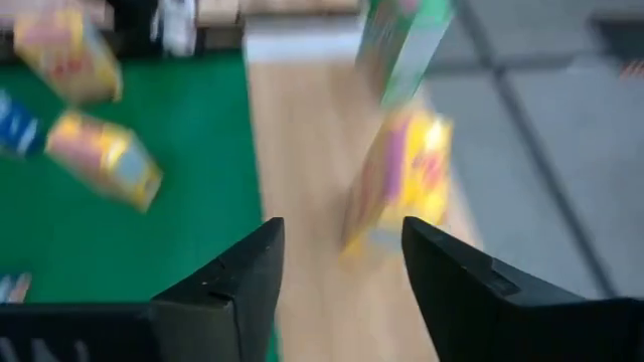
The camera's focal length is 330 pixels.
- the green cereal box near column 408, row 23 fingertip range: 22.4 cm
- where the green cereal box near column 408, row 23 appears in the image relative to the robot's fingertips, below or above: above
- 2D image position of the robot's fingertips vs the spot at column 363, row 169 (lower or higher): lower
